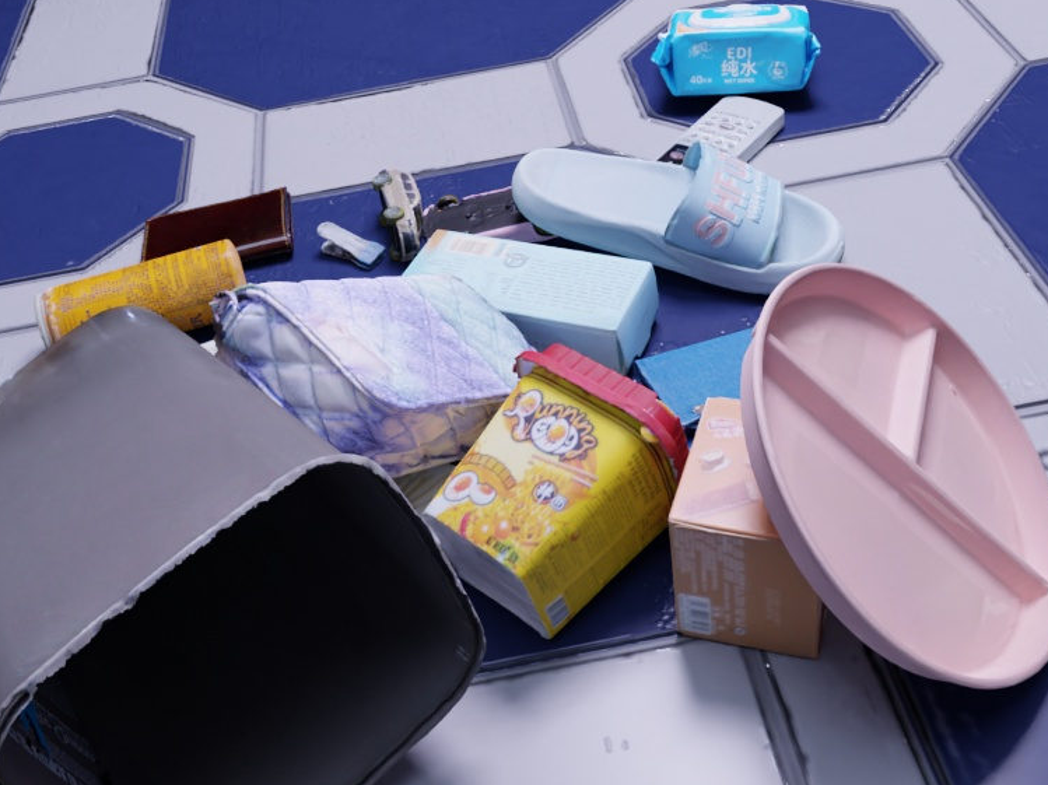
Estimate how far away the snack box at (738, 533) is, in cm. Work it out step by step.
Edge pixels: (733, 398), (753, 649)
Real size ~ 13.4 cm
Size in the image = sqrt((753 - 733)**2 + (649 - 398)**2) = 252 px
Focal length ~ 1280 px
Distance from the camera = focal length * real size / size in the image = 1280 * 13.4 / 252 = 68.1 cm
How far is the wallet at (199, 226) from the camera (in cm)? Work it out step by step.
Edge pixels: (141, 254), (291, 220)
Real size ~ 12.5 cm
Size in the image = sqrt((291 - 141)**2 + (254 - 220)**2) = 154 px
Distance from the camera = focal length * real size / size in the image = 1280 * 12.5 / 154 = 103.9 cm
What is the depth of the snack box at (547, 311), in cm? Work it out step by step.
Edge pixels: (417, 255), (654, 324)
Real size ~ 17.1 cm
Size in the image = sqrt((654 - 417)**2 + (324 - 255)**2) = 247 px
Distance from the camera = focal length * real size / size in the image = 1280 * 17.1 / 247 = 88.6 cm
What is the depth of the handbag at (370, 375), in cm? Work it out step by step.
Edge pixels: (216, 343), (529, 345)
Real size ~ 18.8 cm
Size in the image = sqrt((529 - 216)**2 + (345 - 343)**2) = 313 px
Distance from the camera = focal length * real size / size in the image = 1280 * 18.8 / 313 = 76.9 cm
